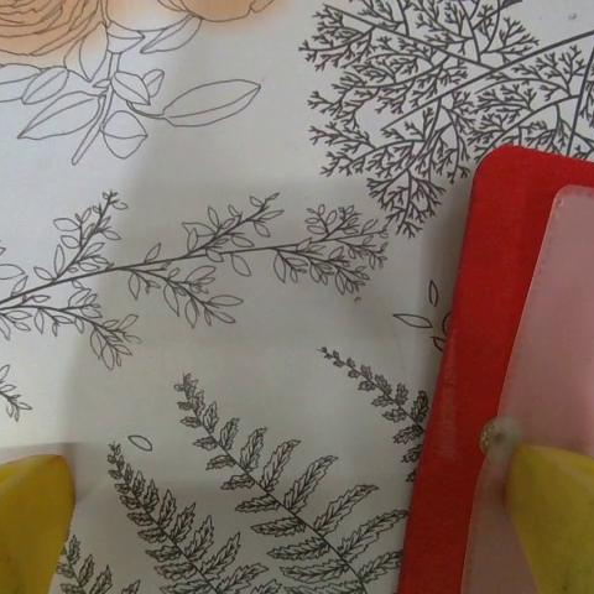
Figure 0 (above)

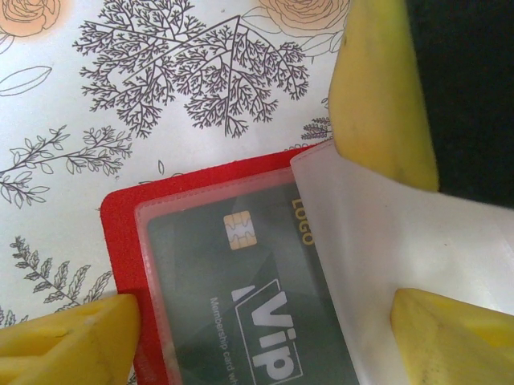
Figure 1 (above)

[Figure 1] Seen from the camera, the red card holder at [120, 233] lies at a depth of 4 inches.
